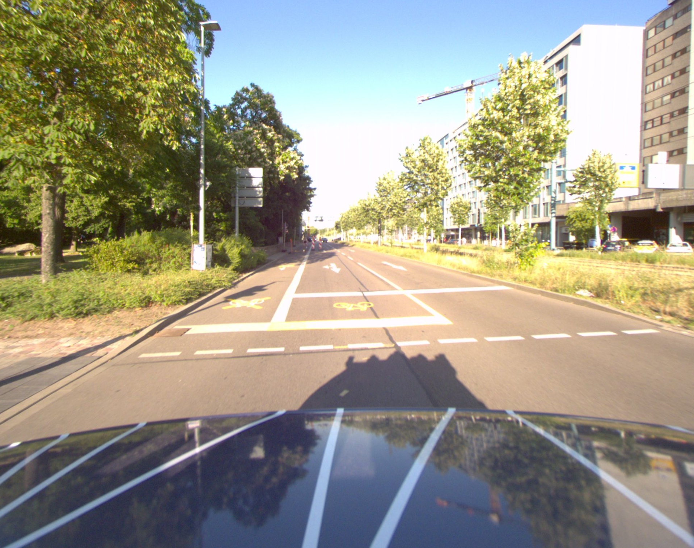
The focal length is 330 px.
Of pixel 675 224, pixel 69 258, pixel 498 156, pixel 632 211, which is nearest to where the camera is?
pixel 498 156

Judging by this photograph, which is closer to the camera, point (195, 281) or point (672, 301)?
point (672, 301)

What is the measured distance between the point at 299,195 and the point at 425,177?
15968 mm

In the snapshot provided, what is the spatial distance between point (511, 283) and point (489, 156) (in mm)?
4521

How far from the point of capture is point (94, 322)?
6013mm

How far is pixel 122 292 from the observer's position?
715 cm

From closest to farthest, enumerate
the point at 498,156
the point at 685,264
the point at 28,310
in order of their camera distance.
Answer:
the point at 28,310 < the point at 498,156 < the point at 685,264

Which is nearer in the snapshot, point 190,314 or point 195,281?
point 190,314

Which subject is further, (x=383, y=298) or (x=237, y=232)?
(x=237, y=232)

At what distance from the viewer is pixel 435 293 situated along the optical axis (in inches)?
376

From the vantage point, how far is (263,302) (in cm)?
855

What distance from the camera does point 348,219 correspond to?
199 ft

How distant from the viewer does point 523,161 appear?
10.2 meters

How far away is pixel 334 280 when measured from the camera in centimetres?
1248

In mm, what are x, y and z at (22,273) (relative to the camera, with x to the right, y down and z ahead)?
(-13902, -41, 13893)

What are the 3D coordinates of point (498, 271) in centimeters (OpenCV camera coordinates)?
(550, -12, 1219)

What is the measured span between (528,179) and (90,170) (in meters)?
12.2

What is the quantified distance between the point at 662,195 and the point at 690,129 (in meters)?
15.3

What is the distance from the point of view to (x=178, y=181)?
14176 millimetres

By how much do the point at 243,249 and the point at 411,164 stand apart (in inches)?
463

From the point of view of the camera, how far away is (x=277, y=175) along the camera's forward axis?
2282 centimetres

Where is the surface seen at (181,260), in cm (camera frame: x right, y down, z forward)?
(-564, -47, 1104)

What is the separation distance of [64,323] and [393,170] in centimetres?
2848
